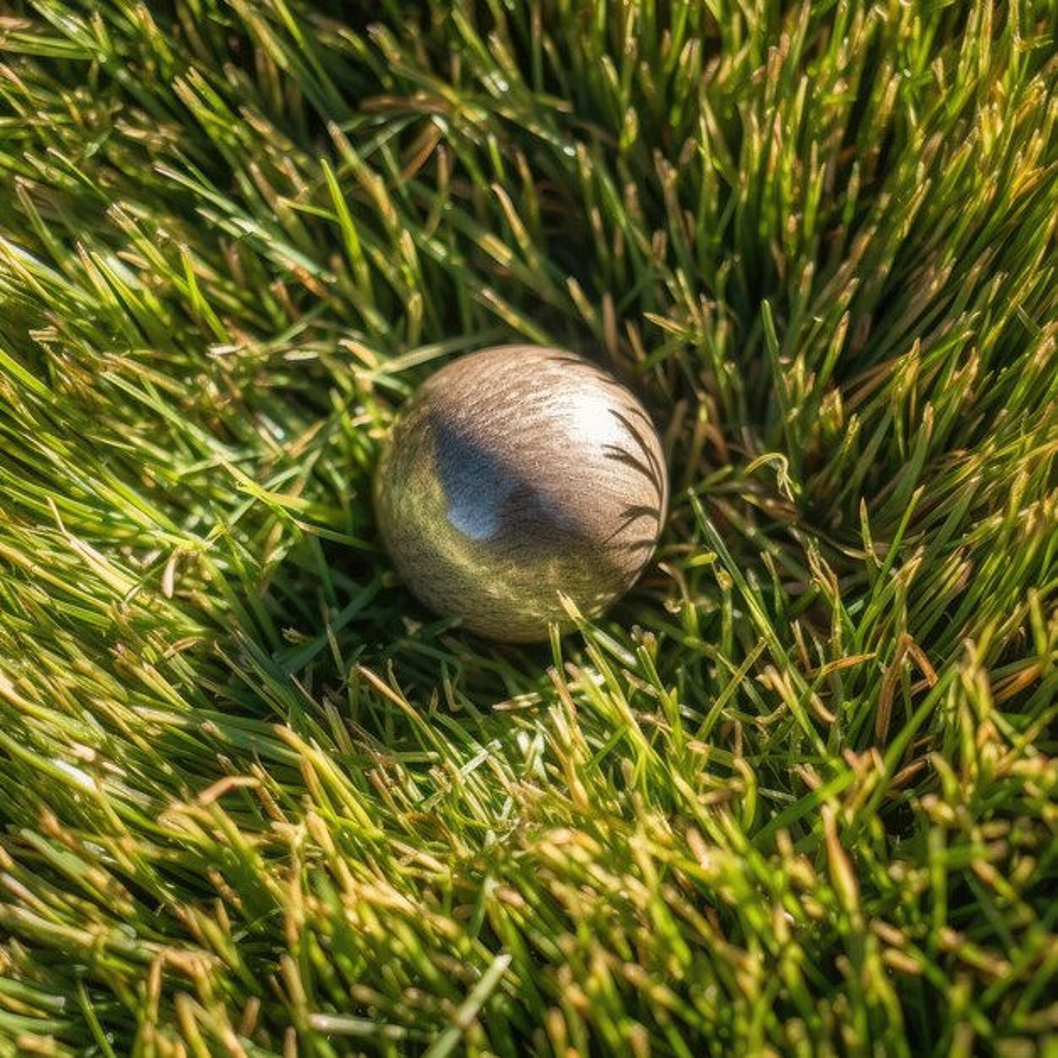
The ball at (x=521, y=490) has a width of 5.0 cm.
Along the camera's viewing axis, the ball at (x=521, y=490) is 28.0 cm out.
